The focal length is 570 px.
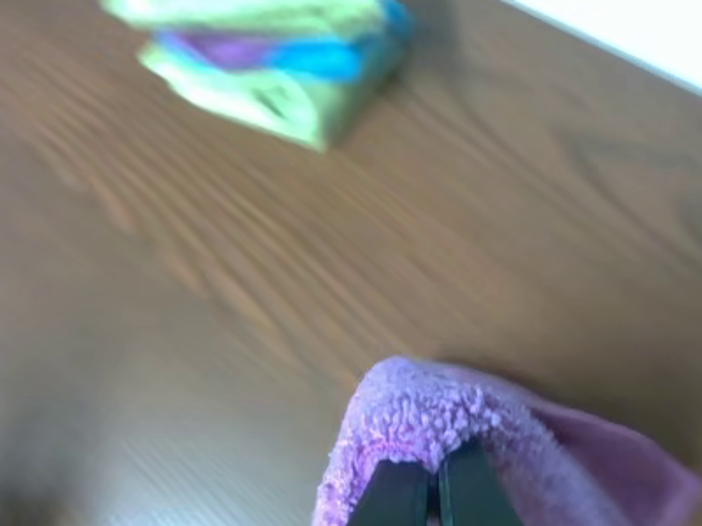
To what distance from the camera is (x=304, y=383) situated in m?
0.353

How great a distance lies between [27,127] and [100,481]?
0.963 feet

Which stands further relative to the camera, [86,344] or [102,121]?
[102,121]

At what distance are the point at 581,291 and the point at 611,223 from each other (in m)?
0.056

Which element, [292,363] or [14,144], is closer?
[292,363]

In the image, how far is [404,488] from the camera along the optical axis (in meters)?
0.071

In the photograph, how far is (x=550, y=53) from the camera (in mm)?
438

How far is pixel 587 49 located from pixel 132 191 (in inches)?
14.44

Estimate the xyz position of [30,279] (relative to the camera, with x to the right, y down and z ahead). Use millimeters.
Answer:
(-217, 11, 419)

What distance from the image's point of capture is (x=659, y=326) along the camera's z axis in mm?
329

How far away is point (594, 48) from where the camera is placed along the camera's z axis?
1.424 ft

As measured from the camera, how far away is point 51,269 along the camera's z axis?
1.379 feet

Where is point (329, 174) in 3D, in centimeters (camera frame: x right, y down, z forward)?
(-1.5, -6.4, 41.9)

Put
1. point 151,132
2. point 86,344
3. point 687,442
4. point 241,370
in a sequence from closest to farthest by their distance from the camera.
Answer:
point 687,442
point 241,370
point 86,344
point 151,132

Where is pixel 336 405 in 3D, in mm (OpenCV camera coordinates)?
(-8, 85, 344)

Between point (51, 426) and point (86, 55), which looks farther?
point (86, 55)

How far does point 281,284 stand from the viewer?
0.385 metres

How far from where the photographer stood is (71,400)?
374 mm

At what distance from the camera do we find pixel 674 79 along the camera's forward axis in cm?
40.9

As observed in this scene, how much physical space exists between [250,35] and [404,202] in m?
0.152

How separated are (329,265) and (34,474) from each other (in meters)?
0.211

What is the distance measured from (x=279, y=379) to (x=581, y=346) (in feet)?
0.609

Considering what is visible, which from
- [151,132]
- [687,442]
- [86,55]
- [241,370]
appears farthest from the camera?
[86,55]
